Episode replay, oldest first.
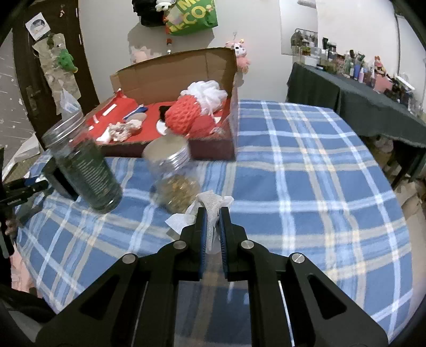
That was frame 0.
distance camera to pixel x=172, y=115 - 25.7 centimeters
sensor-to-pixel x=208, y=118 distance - 26.4 centimeters
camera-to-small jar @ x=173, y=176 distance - 13.6 centimeters
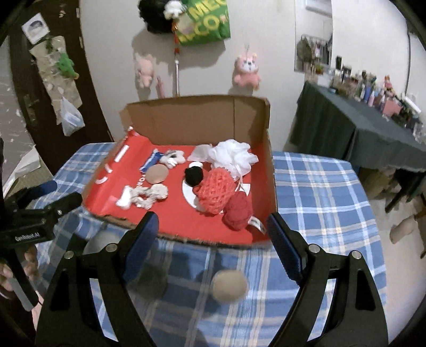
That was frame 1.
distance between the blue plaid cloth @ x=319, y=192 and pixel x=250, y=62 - 93.1 centimeters
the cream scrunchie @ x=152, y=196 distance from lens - 29.2 centimeters
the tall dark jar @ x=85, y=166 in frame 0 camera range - 14.1 centimeters
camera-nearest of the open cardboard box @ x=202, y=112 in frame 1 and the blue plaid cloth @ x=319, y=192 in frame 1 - The blue plaid cloth
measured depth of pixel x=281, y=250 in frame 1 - 8.3 centimeters
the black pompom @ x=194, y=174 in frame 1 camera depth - 32.1 centimeters
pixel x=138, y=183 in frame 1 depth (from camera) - 35.2 centimeters
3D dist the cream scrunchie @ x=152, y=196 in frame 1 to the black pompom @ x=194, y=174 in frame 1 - 9.2 centimeters
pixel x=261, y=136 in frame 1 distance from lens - 38.1 centimeters
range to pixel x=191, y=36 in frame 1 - 72.2 centimeters
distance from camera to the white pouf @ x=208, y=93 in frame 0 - 31.5 centimeters
